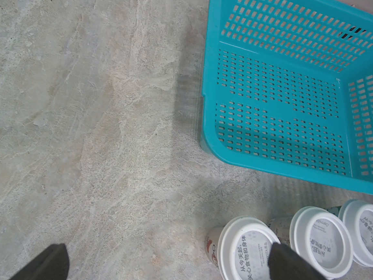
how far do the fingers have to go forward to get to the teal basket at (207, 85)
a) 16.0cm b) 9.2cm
a
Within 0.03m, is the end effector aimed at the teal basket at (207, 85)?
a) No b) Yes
a
